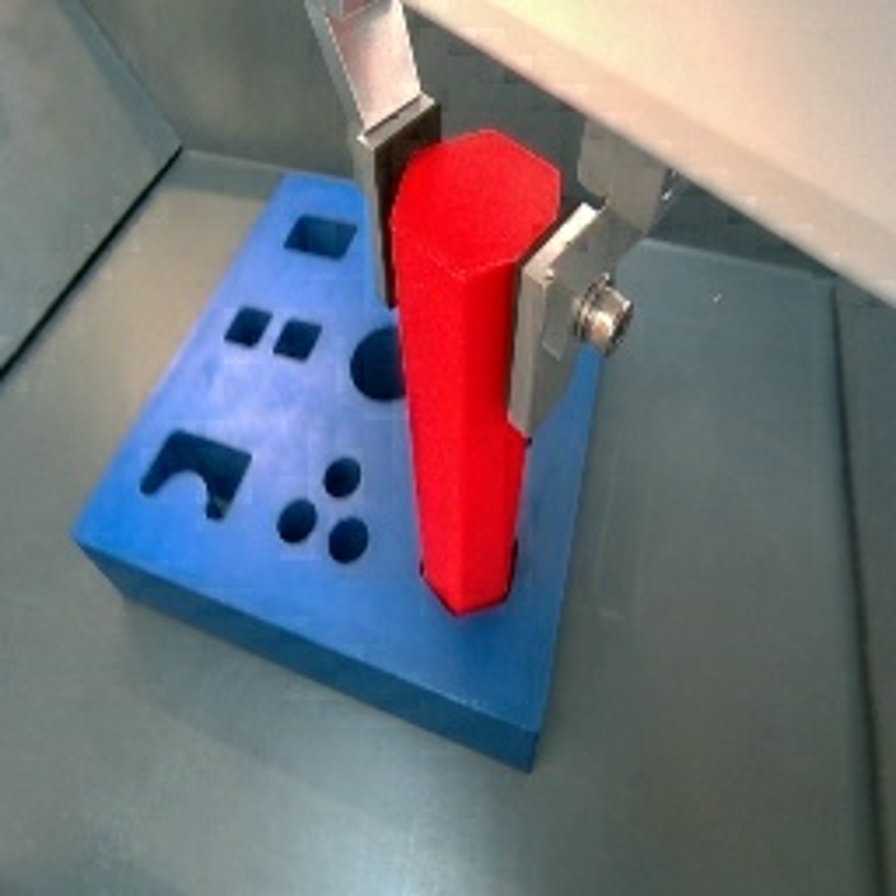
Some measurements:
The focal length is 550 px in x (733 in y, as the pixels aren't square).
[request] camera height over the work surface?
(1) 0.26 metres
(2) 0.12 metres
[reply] 1
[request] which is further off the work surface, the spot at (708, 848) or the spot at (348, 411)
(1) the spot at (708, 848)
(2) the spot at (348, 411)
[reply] 2
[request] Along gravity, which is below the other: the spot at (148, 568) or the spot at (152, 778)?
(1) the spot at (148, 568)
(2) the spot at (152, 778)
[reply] 2
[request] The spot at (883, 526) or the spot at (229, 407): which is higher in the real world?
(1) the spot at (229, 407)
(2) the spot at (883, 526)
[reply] 1
